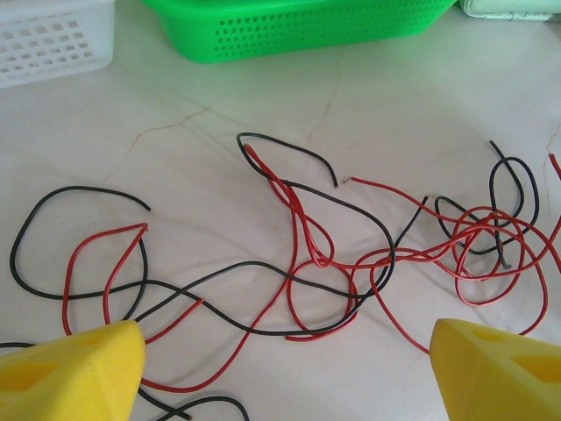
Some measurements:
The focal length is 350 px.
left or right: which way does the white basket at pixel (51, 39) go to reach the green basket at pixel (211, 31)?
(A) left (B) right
(B)
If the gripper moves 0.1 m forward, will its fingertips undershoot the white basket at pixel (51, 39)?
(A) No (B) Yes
(B)
